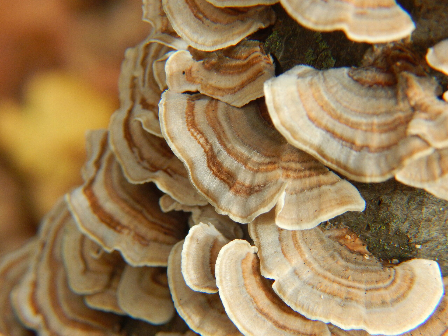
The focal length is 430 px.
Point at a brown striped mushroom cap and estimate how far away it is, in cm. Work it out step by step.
Location: (251, 163)
Endpoints: (161, 111), (362, 210)
Size in pixels = √((362 − 161)² + (210 − 111)²) = 224 px
Physical size ≈ 4.2 cm
Distance from the camera = focal length × physical size / size in pixels = 430 × 4.2 / 224 = 8.1 cm
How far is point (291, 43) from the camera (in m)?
0.09
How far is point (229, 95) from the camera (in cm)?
8.3
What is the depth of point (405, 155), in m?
0.07
